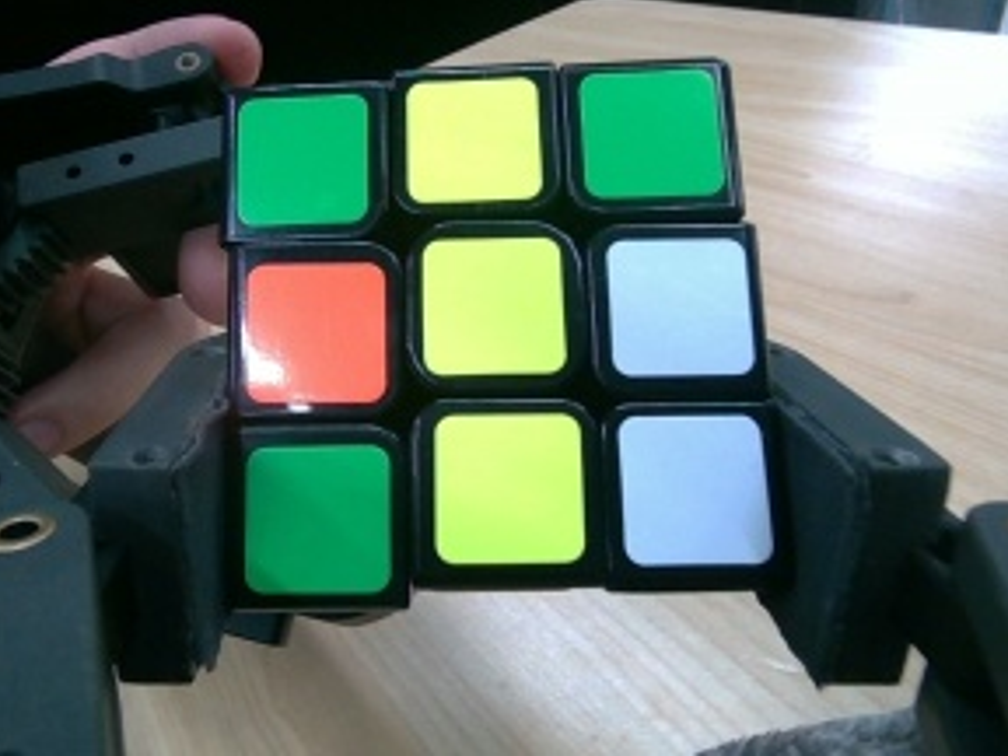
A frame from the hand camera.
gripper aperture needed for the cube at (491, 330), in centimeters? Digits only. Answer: 5.7
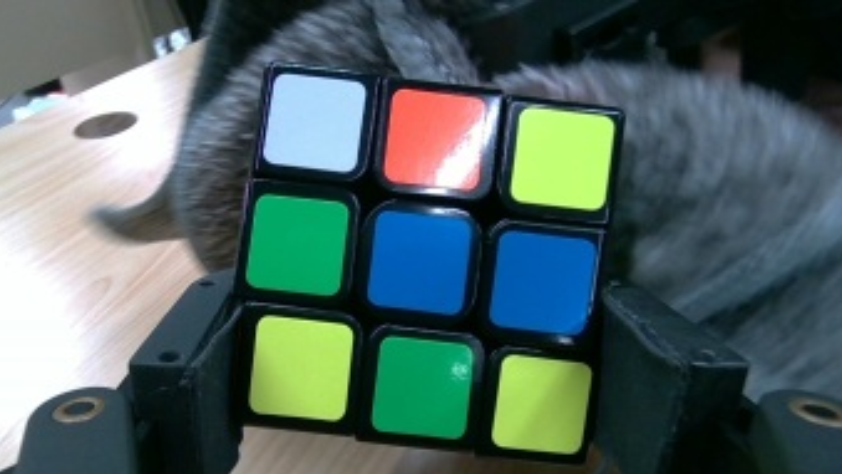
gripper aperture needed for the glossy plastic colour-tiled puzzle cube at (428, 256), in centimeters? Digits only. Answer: 5.7
